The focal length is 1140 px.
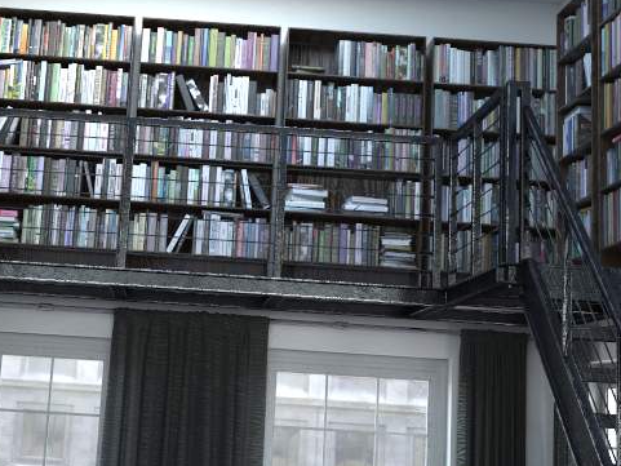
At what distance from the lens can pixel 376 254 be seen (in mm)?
6875

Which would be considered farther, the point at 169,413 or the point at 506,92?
the point at 169,413

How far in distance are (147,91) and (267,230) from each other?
1117 mm

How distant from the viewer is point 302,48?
7.28m

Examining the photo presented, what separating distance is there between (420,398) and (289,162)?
1677 millimetres

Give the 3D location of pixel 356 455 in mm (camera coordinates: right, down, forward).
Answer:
(277, 1352, 7097)

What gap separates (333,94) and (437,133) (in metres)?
0.69

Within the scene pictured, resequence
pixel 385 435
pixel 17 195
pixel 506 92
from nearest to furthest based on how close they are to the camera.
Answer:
pixel 506 92 < pixel 17 195 < pixel 385 435

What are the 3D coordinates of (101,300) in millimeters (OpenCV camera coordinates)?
(-1272, 409, 6903)

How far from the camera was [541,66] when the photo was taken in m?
7.18

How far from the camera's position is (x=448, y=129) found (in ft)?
23.1

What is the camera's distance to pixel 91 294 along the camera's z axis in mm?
6847

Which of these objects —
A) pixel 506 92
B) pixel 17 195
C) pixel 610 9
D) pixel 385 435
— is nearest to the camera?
pixel 506 92

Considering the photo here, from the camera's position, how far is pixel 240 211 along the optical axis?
687 centimetres

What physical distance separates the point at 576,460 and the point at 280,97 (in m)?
3.55

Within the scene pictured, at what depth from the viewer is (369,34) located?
7061mm

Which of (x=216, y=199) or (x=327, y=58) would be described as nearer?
(x=216, y=199)

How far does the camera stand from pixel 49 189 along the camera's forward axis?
6705 mm

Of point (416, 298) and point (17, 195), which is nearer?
point (416, 298)

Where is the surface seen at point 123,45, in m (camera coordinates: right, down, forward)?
(-1.14, -1.14, 6.89)

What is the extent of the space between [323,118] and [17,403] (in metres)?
2.55

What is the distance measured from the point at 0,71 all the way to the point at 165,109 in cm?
103

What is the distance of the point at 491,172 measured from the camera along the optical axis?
277 inches
